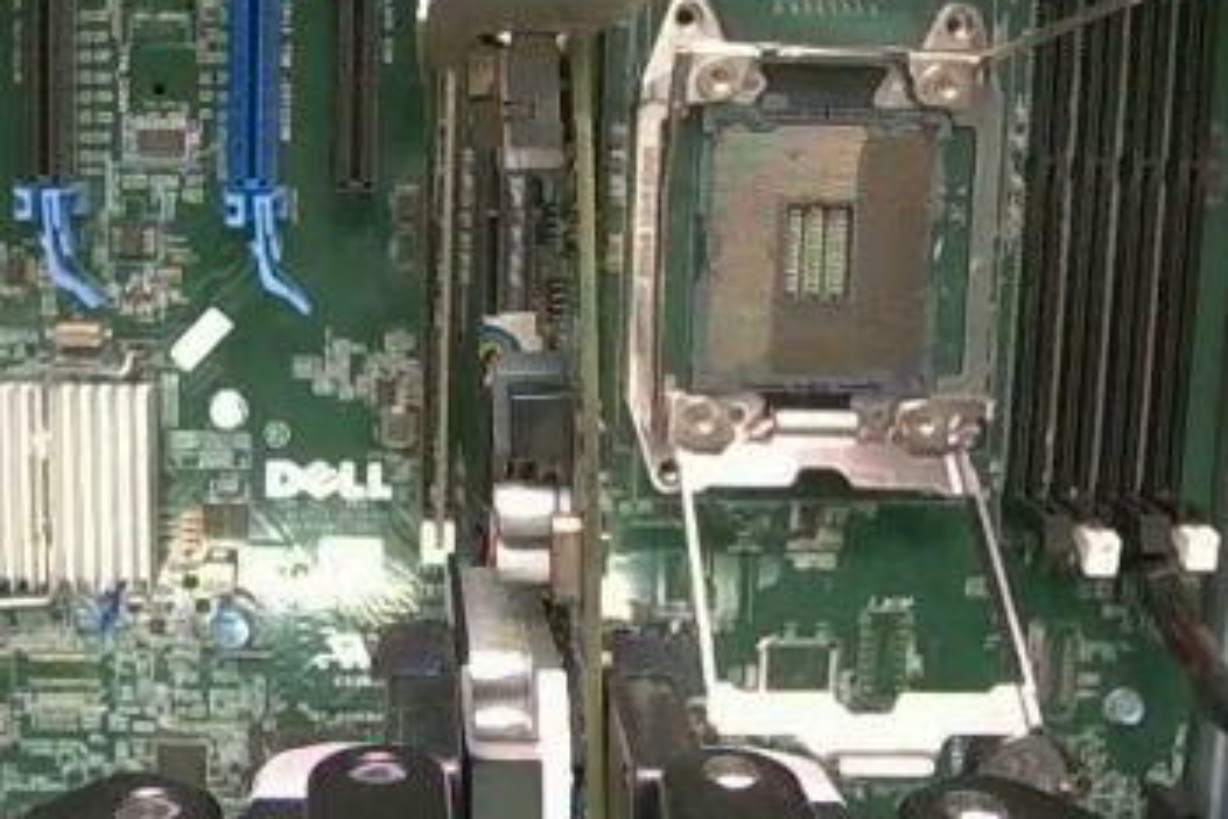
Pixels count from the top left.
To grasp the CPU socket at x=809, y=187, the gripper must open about 7.7 cm.
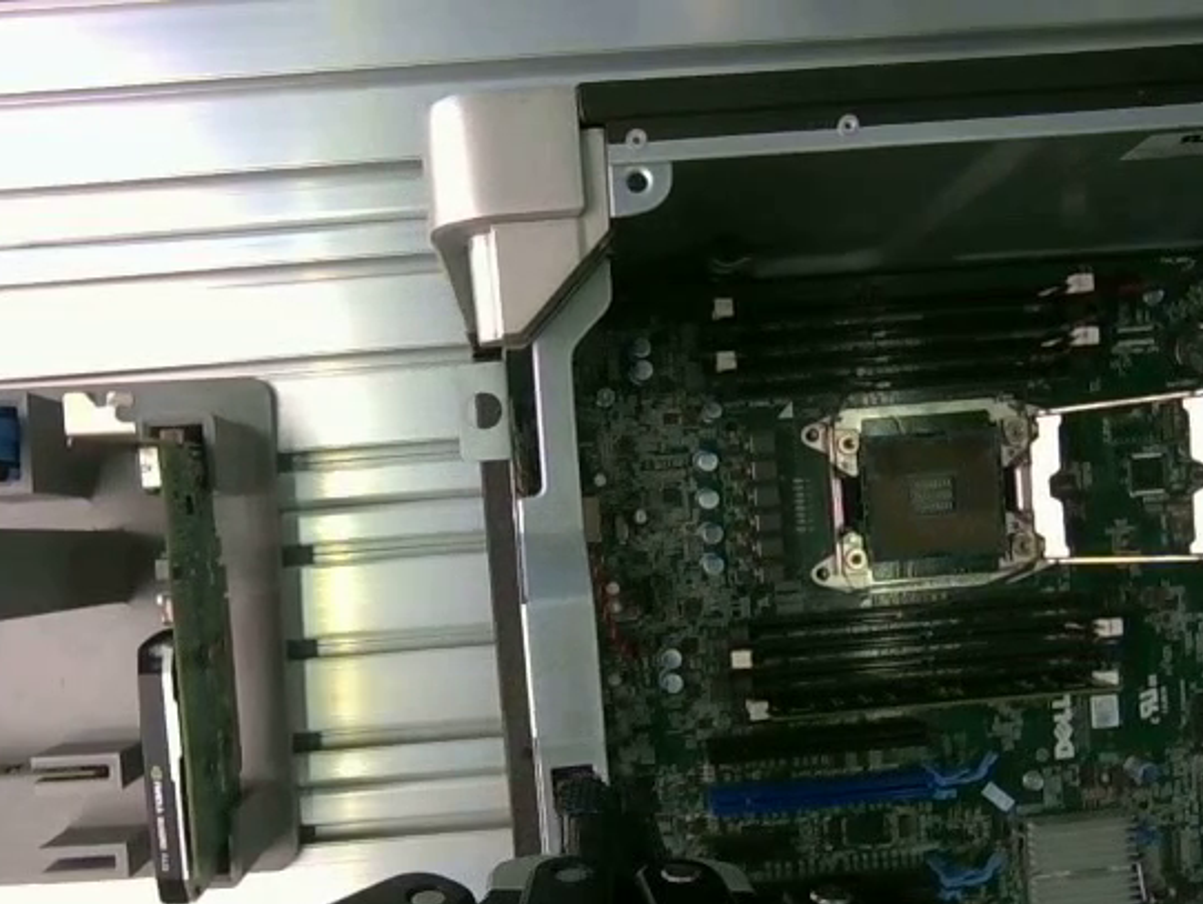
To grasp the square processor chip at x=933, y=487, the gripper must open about 5.7 cm.
